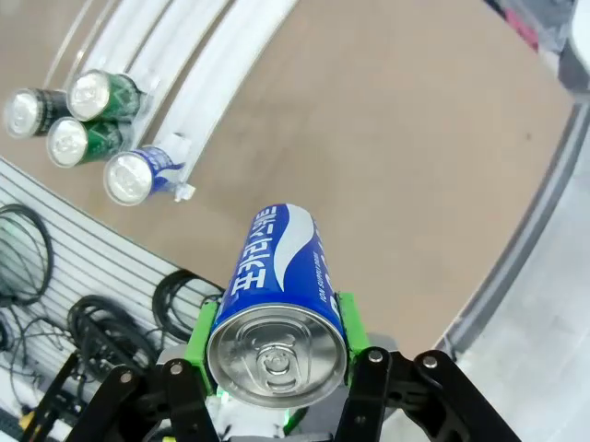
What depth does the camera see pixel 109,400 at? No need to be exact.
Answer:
9 cm
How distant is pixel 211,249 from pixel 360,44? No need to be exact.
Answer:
35 cm
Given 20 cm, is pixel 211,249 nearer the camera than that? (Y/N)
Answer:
N
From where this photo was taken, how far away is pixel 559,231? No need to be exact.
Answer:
135 cm
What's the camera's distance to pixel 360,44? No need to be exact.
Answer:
40 cm
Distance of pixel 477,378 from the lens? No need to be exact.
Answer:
140 cm
